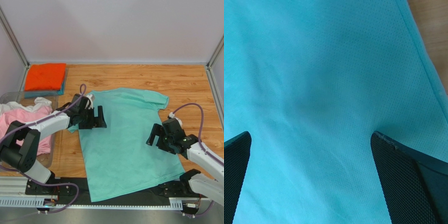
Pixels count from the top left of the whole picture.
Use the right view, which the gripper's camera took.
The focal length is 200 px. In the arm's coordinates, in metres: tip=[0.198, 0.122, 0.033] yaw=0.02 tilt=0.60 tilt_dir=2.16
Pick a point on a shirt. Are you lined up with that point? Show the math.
Shirt: at (280, 70)
Spot straight below the gripper: (320, 123)
Error right in the picture ≈ -0.035 m
Error up in the picture ≈ 0.042 m
Picture right, in the arm's axes = (cos(yaw), sin(yaw)) = (cos(0.02), sin(0.02)) = (1.000, 0.020)
Picture up, in the arm's axes = (-sin(yaw), cos(yaw)) = (-0.020, 1.000)
Move = error right × picture right + error up × picture up = -0.035 × (1.000, 0.020) + 0.042 × (-0.020, 1.000) = (-0.036, 0.041) m
Goal = tip + move = (0.198, 0.122) + (-0.036, 0.041) = (0.162, 0.163) m
Distance to move = √((-0.036)² + 0.041²) = 0.055 m
Lined up (within 0.02 m)? 0.055 ≥ 0.02, so no
